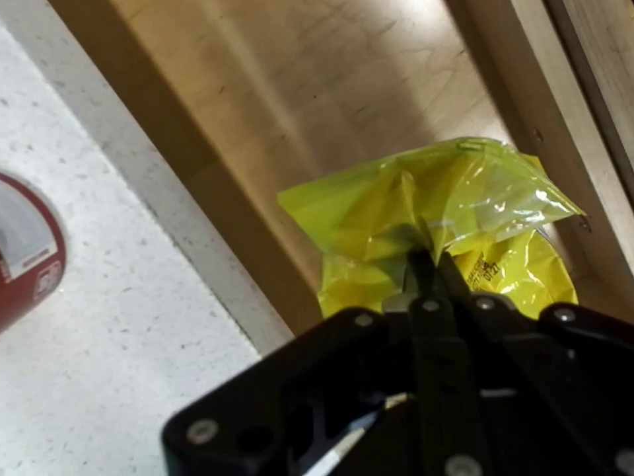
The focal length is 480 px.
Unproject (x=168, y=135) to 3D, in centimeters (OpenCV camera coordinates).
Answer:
(-9.9, -6.8, 32.6)

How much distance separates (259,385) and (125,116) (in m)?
0.15

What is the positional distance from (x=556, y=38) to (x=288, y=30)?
16.0 cm

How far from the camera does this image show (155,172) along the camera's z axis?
0.653 feet

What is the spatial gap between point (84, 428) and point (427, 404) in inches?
7.75

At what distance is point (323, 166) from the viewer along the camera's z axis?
32.5 cm

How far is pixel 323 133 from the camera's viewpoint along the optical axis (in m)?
0.32

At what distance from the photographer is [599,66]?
0.616 ft

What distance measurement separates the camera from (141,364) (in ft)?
0.68

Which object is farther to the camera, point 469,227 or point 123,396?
point 123,396

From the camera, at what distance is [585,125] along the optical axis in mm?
210

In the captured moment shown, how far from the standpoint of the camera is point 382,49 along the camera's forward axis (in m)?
0.29

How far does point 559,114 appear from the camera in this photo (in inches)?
8.42

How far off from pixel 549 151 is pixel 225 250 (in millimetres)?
186

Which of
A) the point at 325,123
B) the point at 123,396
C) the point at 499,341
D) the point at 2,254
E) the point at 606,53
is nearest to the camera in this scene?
the point at 499,341

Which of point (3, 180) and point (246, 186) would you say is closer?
point (3, 180)

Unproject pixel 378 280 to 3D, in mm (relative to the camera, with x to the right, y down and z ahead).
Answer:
(22, 15, 169)

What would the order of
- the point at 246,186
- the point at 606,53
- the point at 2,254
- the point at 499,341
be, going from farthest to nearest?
1. the point at 246,186
2. the point at 606,53
3. the point at 2,254
4. the point at 499,341

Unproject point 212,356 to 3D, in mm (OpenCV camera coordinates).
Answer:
(-43, 49, 202)

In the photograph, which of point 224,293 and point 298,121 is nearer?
point 224,293

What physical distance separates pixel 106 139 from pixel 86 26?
0.17 meters

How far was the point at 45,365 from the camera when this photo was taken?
0.699 ft

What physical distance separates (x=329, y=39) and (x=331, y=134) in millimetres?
58
